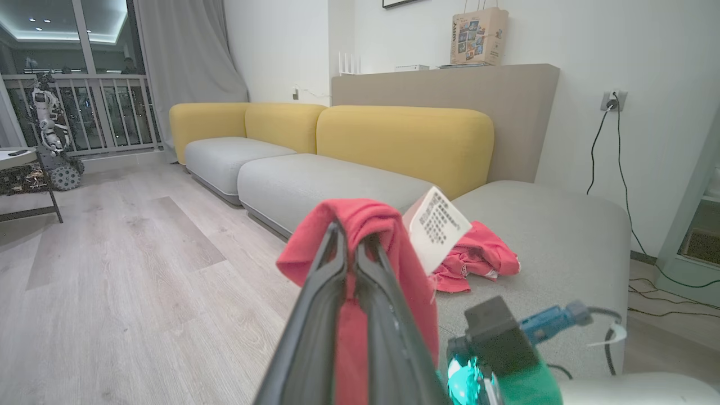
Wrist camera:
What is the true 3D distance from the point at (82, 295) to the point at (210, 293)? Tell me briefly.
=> roughly 49.9 centimetres
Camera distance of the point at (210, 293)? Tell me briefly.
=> Around 103.8 centimetres.
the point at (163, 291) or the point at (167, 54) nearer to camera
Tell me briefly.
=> The point at (163, 291), I think.
